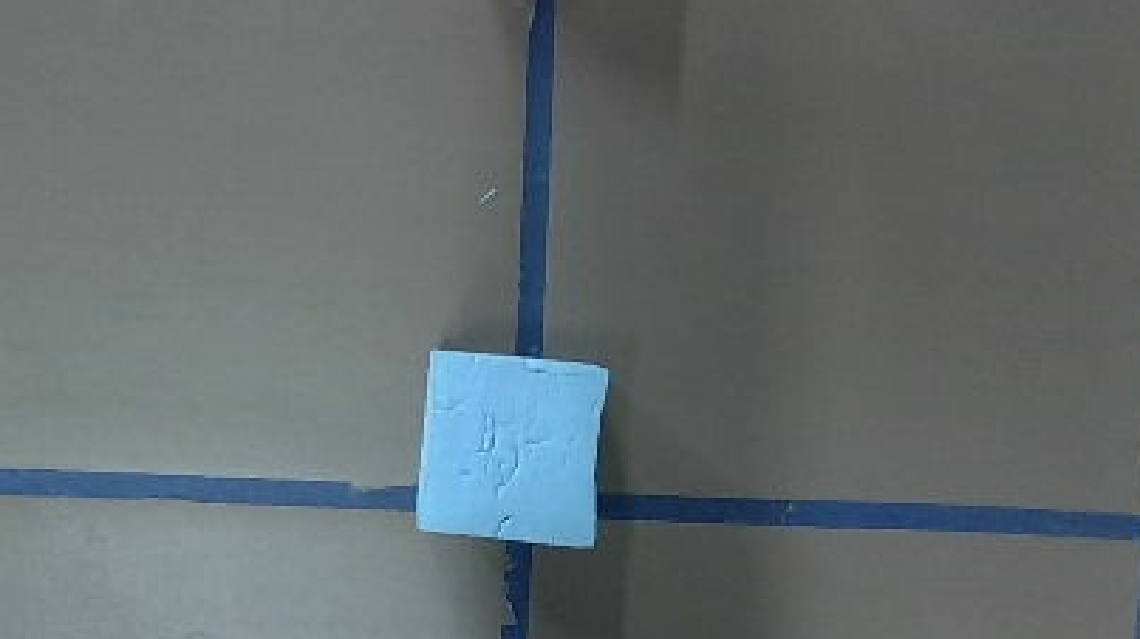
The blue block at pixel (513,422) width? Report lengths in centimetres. 5.5
